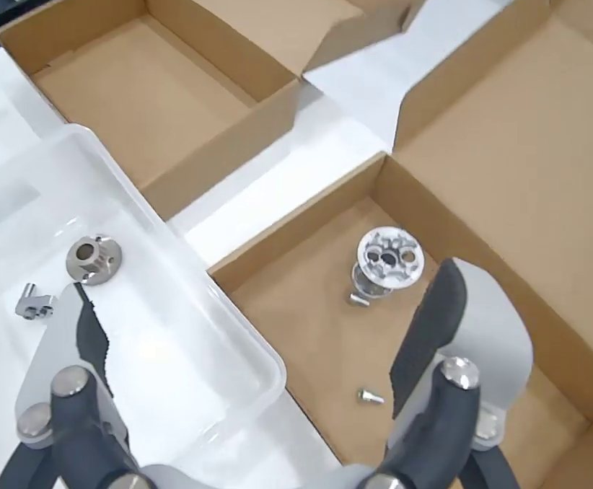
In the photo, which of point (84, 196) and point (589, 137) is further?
point (84, 196)

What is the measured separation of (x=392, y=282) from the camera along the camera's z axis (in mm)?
293

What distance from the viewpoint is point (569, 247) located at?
0.28 m

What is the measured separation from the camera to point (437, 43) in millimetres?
1278

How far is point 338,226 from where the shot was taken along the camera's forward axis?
37.0 centimetres

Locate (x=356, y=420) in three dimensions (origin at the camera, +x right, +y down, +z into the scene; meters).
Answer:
(0.050, 0.153, 0.298)

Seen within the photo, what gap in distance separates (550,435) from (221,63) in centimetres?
53.0

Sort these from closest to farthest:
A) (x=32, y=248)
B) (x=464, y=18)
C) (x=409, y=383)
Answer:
1. (x=409, y=383)
2. (x=32, y=248)
3. (x=464, y=18)

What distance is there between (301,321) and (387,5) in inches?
14.64

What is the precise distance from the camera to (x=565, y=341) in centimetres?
28.5

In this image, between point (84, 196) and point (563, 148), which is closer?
point (563, 148)

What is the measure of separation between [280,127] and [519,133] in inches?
9.33

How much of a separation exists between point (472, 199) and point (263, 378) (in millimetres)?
242

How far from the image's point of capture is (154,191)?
32.1cm

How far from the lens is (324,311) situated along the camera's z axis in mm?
333

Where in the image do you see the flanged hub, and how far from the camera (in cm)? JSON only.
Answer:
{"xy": [91, 259], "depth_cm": 32.3}

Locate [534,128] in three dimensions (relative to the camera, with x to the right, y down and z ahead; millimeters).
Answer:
(203, -97, 295)

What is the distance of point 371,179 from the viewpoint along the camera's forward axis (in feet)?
1.17
